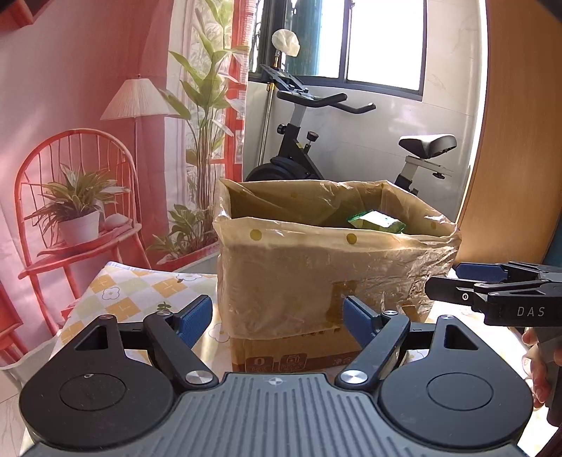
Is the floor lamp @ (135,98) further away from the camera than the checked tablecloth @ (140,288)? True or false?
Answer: True
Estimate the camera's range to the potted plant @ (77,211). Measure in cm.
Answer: 58.0 cm
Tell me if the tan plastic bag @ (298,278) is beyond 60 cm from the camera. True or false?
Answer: False
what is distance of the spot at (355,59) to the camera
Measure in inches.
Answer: 47.9 in
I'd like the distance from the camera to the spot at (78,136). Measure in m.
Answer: 0.510 m
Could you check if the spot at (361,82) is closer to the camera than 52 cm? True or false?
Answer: False
